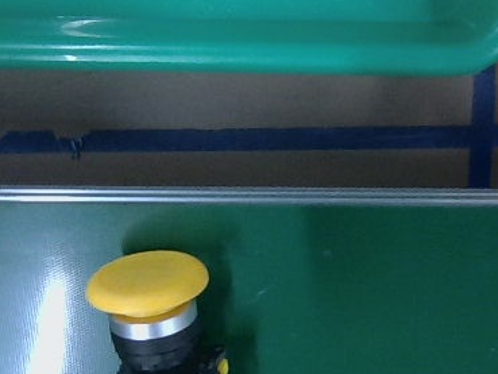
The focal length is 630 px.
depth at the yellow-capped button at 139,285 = 20 centimetres
